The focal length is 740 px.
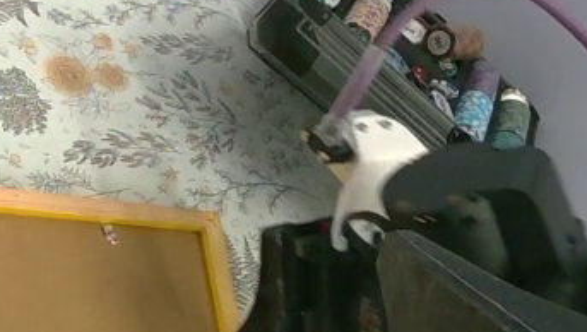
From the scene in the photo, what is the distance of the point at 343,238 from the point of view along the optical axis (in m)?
0.407

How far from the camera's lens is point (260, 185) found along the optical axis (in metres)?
0.655

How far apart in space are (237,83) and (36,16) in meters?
0.201

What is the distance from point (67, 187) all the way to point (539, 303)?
467 millimetres

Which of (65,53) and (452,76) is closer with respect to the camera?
(65,53)

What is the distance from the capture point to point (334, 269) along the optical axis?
15.92 inches

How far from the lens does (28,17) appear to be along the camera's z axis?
58.7cm

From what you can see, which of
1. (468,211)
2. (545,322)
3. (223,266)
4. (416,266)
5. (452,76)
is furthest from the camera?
(452,76)

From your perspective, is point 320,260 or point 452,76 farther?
point 452,76

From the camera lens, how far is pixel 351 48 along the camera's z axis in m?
0.521

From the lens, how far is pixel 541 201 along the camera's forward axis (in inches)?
12.23

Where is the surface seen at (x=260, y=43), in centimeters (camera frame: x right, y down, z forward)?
(-2.5, -8.8, 52.8)

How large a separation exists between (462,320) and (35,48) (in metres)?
0.534

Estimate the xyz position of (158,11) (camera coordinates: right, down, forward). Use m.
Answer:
(-0.131, -0.149, 0.691)

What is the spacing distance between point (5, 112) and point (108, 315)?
17.2 centimetres

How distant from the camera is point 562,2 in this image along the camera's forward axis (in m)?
0.901

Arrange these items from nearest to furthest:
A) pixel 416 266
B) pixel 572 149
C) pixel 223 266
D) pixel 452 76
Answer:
pixel 416 266 < pixel 223 266 < pixel 452 76 < pixel 572 149

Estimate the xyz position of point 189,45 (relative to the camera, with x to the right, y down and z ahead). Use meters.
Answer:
(-0.101, -0.115, 0.691)

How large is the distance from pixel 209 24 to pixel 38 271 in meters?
0.338

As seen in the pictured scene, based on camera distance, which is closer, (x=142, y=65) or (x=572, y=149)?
(x=142, y=65)

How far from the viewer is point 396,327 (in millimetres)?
145

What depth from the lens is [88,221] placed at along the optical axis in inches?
20.51

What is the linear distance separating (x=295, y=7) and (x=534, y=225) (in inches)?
10.23
